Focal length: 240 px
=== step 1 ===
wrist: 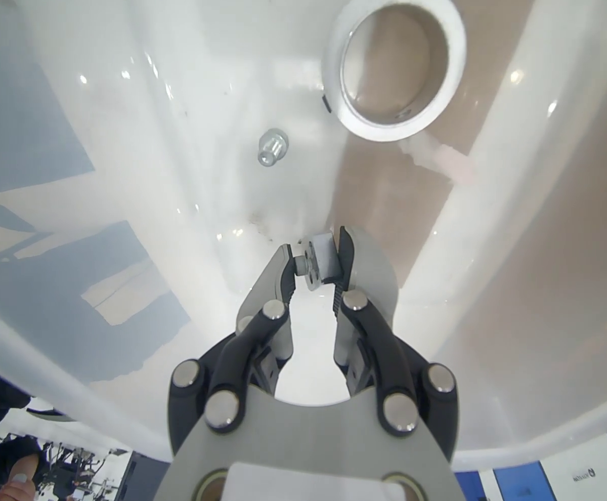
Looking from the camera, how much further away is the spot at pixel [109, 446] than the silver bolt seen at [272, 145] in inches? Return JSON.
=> {"result_in": 141.6}
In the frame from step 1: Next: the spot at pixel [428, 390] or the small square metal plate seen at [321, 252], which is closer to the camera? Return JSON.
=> {"result": "spot at pixel [428, 390]"}
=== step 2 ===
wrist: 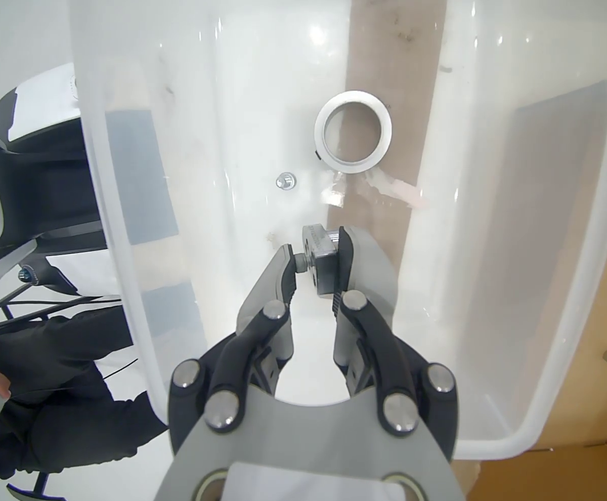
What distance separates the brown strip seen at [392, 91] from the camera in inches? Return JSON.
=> {"result_in": 6.1}
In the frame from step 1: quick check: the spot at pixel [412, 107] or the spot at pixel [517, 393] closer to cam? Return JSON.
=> {"result": "spot at pixel [412, 107]"}
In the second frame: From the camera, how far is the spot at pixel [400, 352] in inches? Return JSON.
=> {"result_in": 2.8}
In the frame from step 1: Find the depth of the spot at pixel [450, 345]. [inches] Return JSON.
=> {"result_in": 8.2}
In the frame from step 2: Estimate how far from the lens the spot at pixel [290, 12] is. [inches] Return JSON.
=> {"result_in": 5.7}
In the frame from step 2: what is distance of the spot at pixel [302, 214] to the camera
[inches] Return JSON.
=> {"result_in": 7.3}
